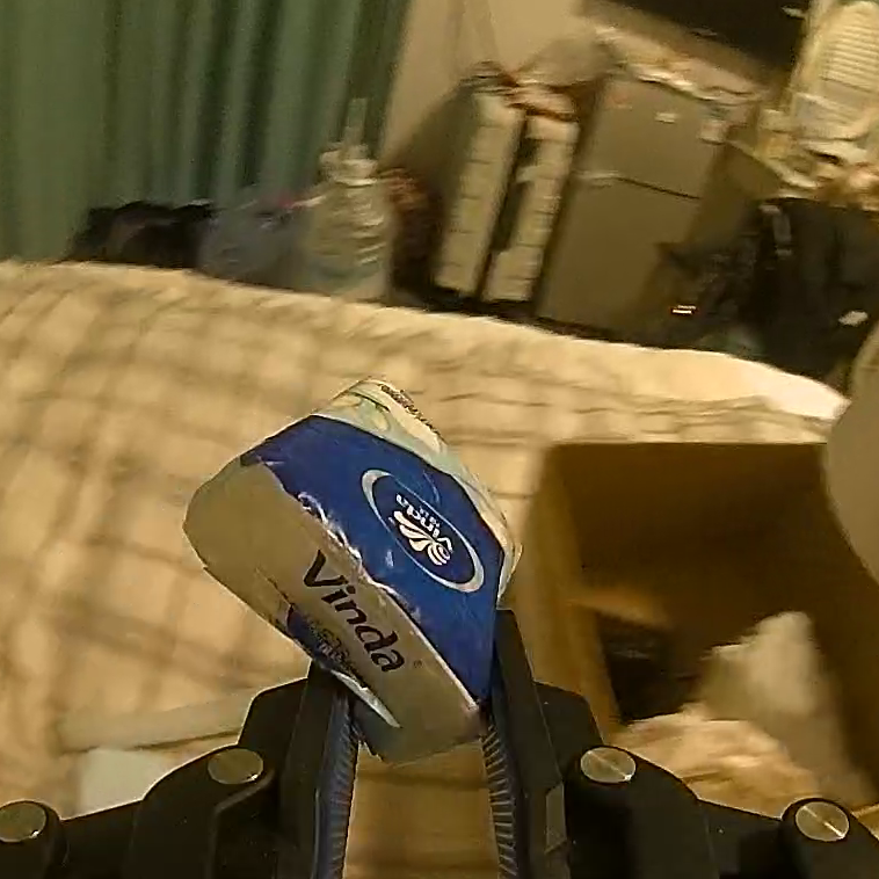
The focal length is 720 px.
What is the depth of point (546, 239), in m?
2.004
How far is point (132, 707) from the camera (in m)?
0.341
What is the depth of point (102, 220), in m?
2.037
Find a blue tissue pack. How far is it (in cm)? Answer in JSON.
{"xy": [348, 528], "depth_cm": 9.4}
